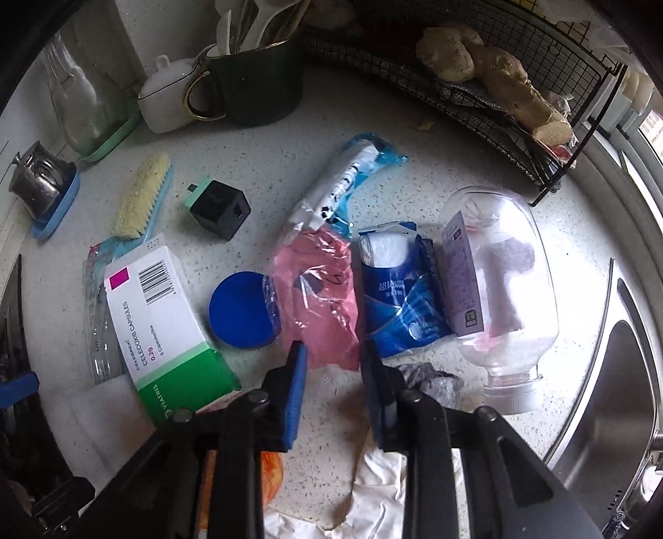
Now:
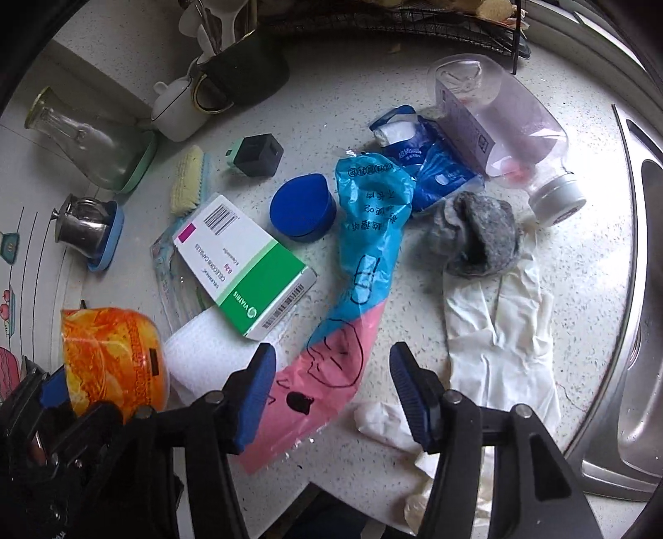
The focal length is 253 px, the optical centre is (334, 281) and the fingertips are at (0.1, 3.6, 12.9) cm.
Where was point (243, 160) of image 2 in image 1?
[200, 213]
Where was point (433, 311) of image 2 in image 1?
[348, 458]
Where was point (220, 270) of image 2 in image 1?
[143, 352]
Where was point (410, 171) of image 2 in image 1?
[385, 313]
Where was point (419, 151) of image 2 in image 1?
[403, 285]
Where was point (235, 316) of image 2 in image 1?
[152, 409]
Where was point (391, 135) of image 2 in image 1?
[379, 253]
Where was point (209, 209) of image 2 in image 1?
[148, 260]
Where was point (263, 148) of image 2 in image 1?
[225, 210]
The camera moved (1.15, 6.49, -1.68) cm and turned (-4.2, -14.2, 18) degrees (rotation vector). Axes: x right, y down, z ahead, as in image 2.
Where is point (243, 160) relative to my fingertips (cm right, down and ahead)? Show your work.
In image 1: (200, 213)
Lens distortion: too large to triangulate
Depth by eye ≈ 17.6 cm
Right of the camera ≈ -7.3 cm
Down from the camera ≈ -9.7 cm
From the fingertips = (right, down, depth) - fingertips = (-7.3, -9.7, 17.6) - (0.1, 3.6, 12.9) = (-7.4, -13.3, 4.7) cm
Between the fingers? no
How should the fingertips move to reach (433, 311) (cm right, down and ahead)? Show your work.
In image 1: (348, 458)
Lens distortion: too large to triangulate
Depth by eye ≈ 13.5 cm
Right of the camera ≈ 5.6 cm
Down from the camera ≈ 1.7 cm
From the fingertips = (right, down, depth) - fingertips = (5.6, 1.7, 13.5) - (0.1, 3.6, 12.9) = (5.5, -1.9, 0.6) cm
Between the fingers? no
